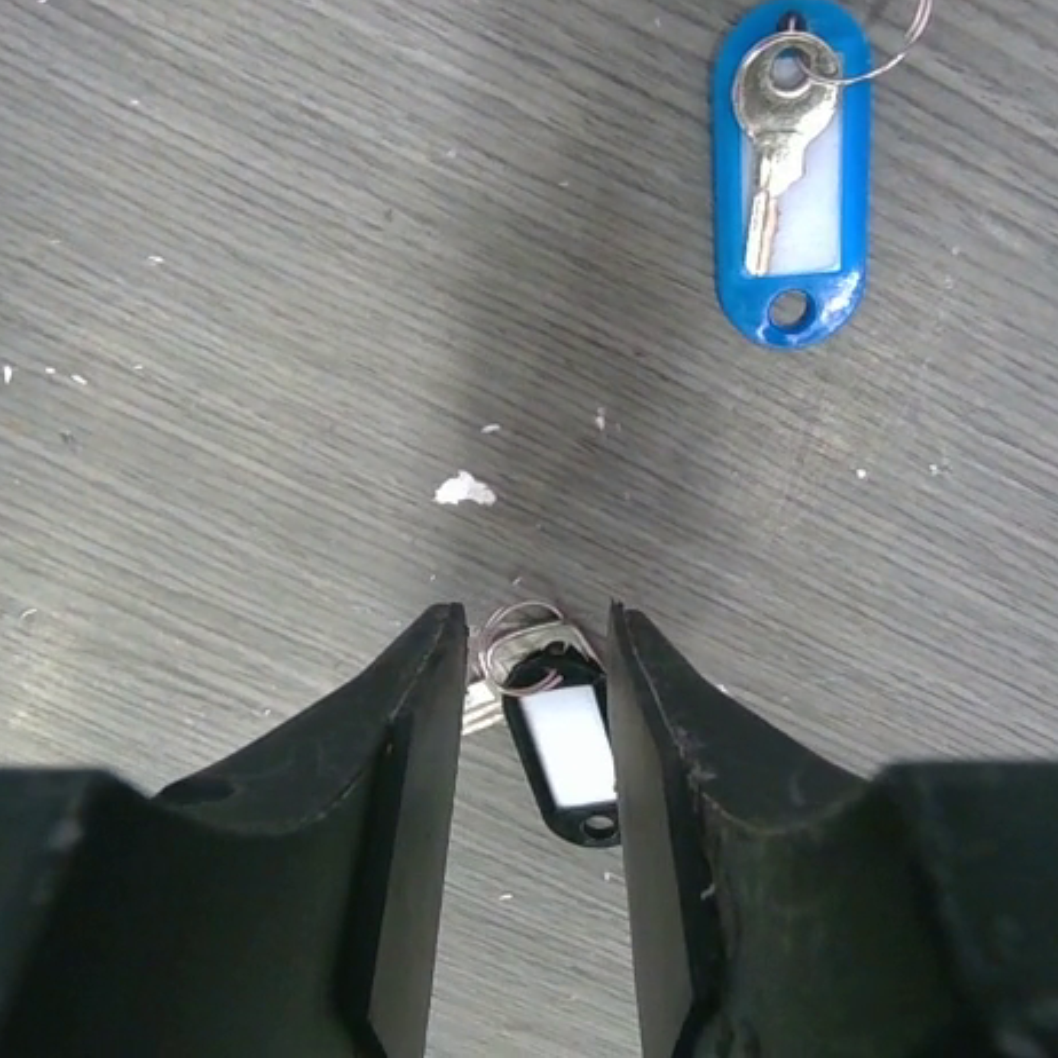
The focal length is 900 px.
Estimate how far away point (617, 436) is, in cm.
15.1
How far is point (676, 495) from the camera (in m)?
0.155
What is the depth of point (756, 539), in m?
0.157
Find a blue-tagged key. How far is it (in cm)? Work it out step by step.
Location: (791, 129)
Edges: (715, 171), (866, 171)
Size in pixels = 866 − 715 = 151 px
Physical size ≈ 2.2 cm
Depth = focal length × physical size ÷ size in pixels = 900 × 2.2 ÷ 151 = 13.1 cm
